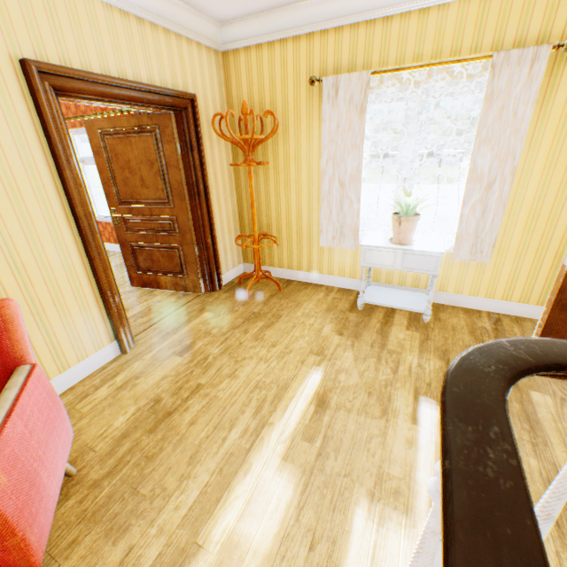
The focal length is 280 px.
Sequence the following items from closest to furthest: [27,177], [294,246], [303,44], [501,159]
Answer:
[27,177] < [501,159] < [303,44] < [294,246]

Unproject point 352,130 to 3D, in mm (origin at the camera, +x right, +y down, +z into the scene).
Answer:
(760, -1692, 3139)

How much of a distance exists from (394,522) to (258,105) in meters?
4.21

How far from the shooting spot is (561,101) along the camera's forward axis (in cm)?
247

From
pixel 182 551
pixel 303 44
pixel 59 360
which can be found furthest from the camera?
pixel 303 44

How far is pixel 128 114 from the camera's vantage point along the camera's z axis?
14.9 ft

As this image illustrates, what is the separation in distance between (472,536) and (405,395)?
203 centimetres

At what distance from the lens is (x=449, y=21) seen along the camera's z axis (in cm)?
257

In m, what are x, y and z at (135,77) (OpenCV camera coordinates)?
(-1.37, -1.91, 2.62)

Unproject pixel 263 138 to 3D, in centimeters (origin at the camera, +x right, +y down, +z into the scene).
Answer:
(-23, -168, 329)

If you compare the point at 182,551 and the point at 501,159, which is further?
the point at 501,159

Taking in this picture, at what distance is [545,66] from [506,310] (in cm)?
236

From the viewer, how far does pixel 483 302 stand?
11.0ft

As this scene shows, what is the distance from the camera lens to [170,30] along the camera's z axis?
2.87 metres

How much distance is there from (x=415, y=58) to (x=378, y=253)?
75.8 inches

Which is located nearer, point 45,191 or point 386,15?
point 45,191

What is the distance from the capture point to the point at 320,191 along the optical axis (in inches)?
146

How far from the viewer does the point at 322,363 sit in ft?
8.74

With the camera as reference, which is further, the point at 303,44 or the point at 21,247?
the point at 303,44

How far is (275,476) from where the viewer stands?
176 centimetres

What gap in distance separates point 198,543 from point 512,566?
161 centimetres

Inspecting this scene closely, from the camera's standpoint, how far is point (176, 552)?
1.44 meters

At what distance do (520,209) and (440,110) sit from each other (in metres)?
71.8
